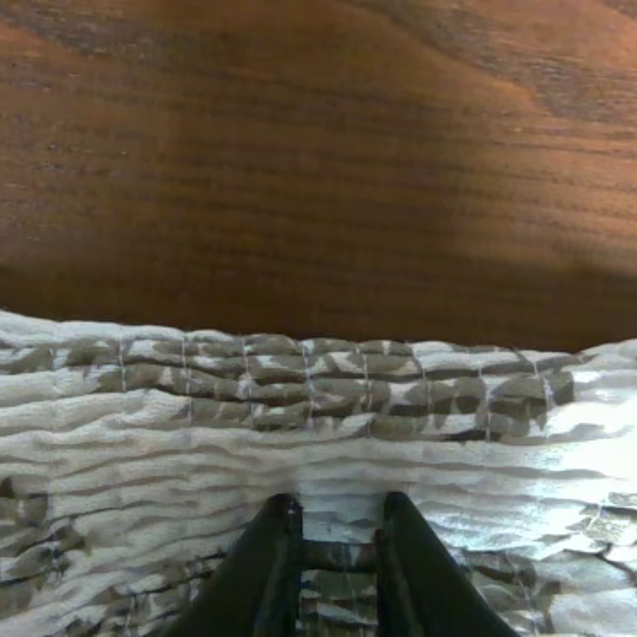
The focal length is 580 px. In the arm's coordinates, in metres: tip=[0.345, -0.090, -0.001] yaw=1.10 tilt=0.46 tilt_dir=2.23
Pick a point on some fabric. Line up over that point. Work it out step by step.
Fabric: pixel (23, 468)
Where the gripper would land: (323, 523)
Gap right in the image ~ -0.045 m
Gap up in the image ~ 0.012 m
Image right, in the arm's axes = (cos(yaw), sin(yaw)) = (cos(1.10), sin(1.10)) = (0.454, 0.891)
Image up, in the arm's axes = (-sin(yaw), cos(yaw)) = (-0.891, 0.454)
Move = gap right * image right + gap up * image up = -0.045 * (0.454, 0.891) + 0.012 * (-0.891, 0.454) = (-0.031, -0.035) m
Target = tip + move = (0.345, -0.090) + (-0.031, -0.035) = (0.314, -0.125) m
Distance to move = sqrt((-0.031)**2 + (-0.035)**2) = 0.047 m
Already lined up (within 0.02 m)? 0.047 >= 0.02, so no
